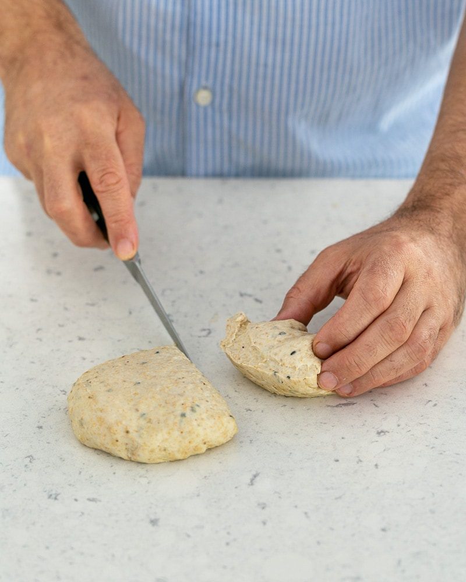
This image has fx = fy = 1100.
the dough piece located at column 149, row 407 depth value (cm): 67.9
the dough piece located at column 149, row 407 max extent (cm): 10.2
